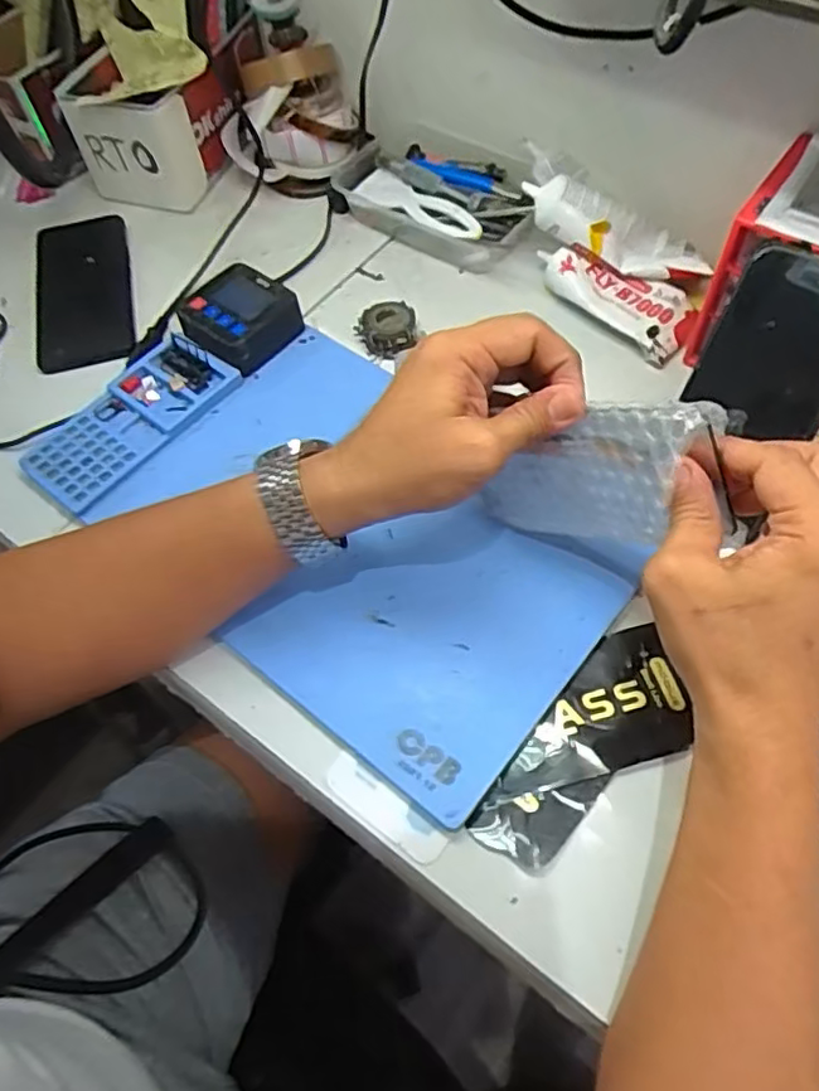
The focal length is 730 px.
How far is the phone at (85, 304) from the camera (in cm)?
60.8
